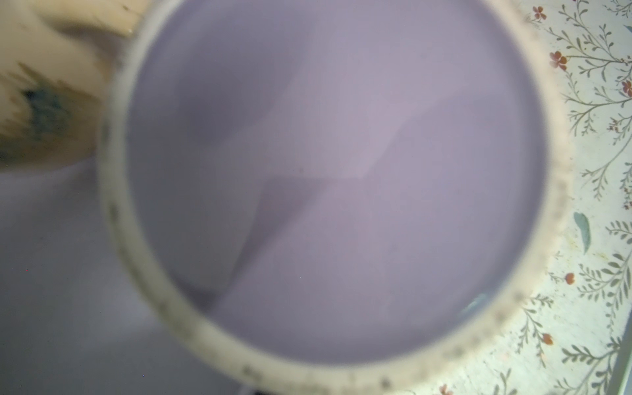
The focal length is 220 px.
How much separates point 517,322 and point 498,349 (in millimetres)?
22

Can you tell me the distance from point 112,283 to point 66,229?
0.104 ft

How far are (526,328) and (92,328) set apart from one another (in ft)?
0.776

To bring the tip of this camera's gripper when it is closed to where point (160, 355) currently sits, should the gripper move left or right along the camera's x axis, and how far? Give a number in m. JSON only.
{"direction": "left", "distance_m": 0.070}

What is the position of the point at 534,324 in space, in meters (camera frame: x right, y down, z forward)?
(0.140, 0.076, 0.141)

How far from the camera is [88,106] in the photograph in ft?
0.281

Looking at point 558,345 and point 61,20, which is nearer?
point 61,20

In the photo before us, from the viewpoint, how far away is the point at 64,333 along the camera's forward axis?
9.5 centimetres

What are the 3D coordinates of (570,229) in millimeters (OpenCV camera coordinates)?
(185, 21, 161)

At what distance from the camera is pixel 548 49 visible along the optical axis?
19.4 cm

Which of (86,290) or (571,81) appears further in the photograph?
(571,81)

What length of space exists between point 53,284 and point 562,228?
11.86 inches

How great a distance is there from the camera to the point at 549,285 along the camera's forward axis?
0.149m

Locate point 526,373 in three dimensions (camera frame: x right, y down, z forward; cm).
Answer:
(12.7, 10.0, 13.4)

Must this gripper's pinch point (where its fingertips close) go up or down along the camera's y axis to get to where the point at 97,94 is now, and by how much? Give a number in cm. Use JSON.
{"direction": "up", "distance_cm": 8.8}

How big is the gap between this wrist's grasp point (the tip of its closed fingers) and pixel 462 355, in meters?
0.100

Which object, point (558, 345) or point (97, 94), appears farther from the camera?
point (558, 345)

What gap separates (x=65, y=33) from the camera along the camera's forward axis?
0.070 metres

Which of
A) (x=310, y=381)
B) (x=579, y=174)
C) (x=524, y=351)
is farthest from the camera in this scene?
(x=579, y=174)

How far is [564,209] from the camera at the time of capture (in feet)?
0.540

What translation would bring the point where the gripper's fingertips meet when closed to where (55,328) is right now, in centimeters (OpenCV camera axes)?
(-11.2, 0.2, 0.1)

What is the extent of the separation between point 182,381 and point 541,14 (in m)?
0.368

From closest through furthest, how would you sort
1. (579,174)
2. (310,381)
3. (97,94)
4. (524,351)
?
(310,381) < (97,94) < (524,351) < (579,174)

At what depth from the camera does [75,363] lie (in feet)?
0.309

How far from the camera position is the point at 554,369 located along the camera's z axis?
13.8 centimetres

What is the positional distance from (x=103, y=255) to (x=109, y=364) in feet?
0.144

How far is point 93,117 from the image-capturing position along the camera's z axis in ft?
0.297
